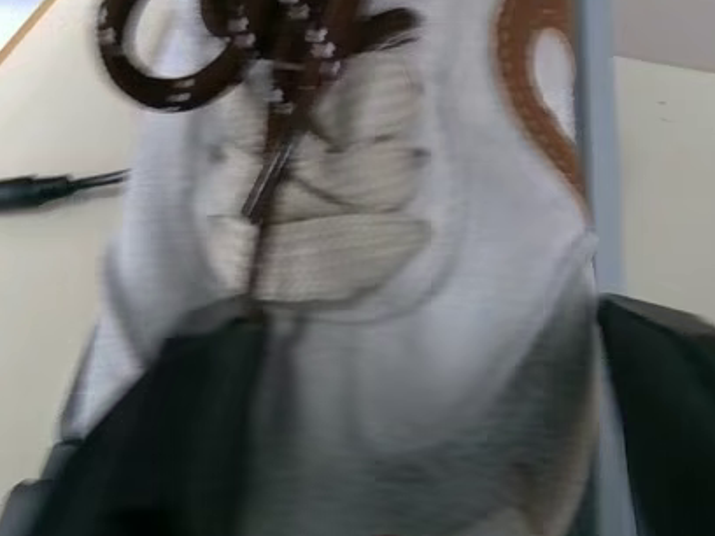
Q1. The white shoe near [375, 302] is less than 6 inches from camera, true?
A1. Yes

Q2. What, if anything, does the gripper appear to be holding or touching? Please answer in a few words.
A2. Apparently the white shoe

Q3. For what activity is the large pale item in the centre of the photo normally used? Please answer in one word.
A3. Walking

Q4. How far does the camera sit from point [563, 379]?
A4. 3.7 inches

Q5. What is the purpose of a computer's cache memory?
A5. Cache memory stores frequently used data so that the processor can access it more quickly.

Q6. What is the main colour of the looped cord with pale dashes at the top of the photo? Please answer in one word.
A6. Brown

